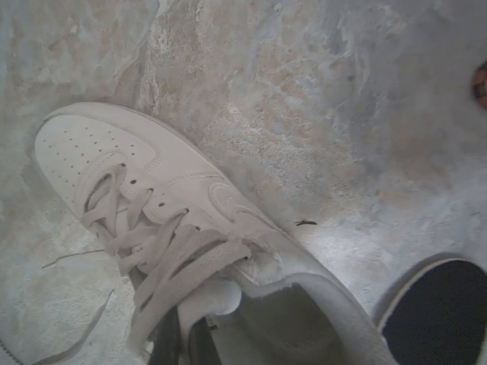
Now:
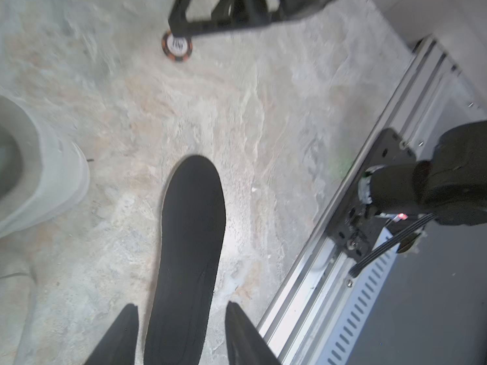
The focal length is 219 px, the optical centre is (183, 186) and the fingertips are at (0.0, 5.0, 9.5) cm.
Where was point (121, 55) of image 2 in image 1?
[401, 88]
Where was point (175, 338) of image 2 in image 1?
out of view
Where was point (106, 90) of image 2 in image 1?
[362, 138]
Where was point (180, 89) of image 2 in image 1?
[477, 154]
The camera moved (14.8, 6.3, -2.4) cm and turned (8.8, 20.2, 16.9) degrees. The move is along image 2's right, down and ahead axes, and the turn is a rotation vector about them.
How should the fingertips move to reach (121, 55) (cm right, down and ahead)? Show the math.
Match in image 1: (401, 88)
Lens distortion: small
With the camera's turn undone = (401, 88) rotated by (-8.8, -20.2, -16.9) degrees = (255, 107)
Shift in x = 255 - 121 = 134 px
Pixels from centre = 255 - 183 = 72 px
Depth = (focal length * move right - pixels from centre * move ahead) / shift = (219 * 14.8 - 72 * (-2.4)) / 134 = (3241.2 - (-172.8)) / 134 = 3414 / 134 = 25.5 cm
Right of the camera: about -7.2 cm
Down from the camera: about -14.3 cm
Offset = (right, down, depth) - fingertips = (-7.2, -14.3, 25.5) - (0.0, 5.0, 9.5) = (-7.2, -19.3, 16.0) cm
Between the fingers? no
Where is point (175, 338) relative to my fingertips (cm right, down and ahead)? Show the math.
Match in image 1: out of view, so can't triangulate
Depth by eye: about 23.1 cm
Right of the camera: about -0.8 cm
Down from the camera: about 15.0 cm
Offset = (right, down, depth) - fingertips = (-0.8, 15.0, 23.1) - (0.0, 5.0, 9.5) = (-0.8, 10.0, 13.6) cm
Between the fingers? no
